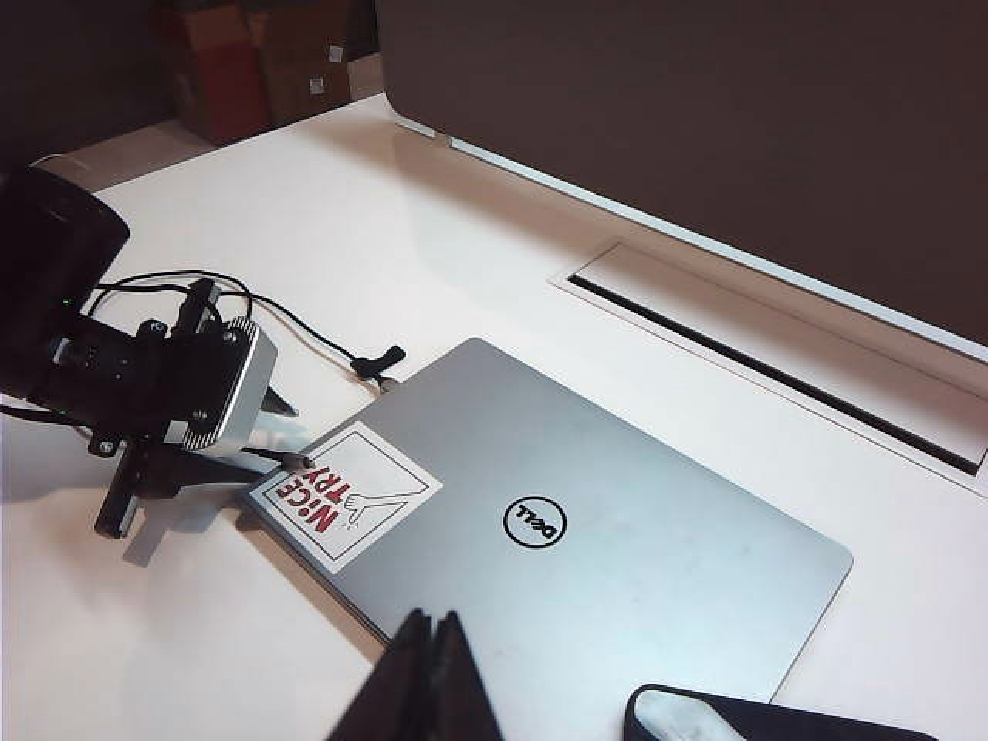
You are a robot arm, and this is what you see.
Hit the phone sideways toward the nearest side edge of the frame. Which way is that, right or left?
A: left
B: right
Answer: B: right
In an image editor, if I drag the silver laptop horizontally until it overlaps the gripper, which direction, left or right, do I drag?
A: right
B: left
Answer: B: left
